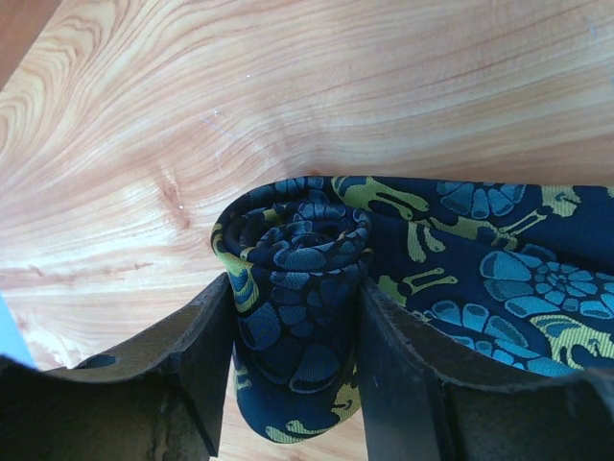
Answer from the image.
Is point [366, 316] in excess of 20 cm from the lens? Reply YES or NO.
NO
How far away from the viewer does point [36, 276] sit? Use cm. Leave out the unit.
35.5
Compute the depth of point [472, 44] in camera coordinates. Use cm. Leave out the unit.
12.6
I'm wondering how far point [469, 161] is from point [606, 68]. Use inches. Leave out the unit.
1.7
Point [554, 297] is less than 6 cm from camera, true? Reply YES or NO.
NO
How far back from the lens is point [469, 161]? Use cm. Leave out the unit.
13.8
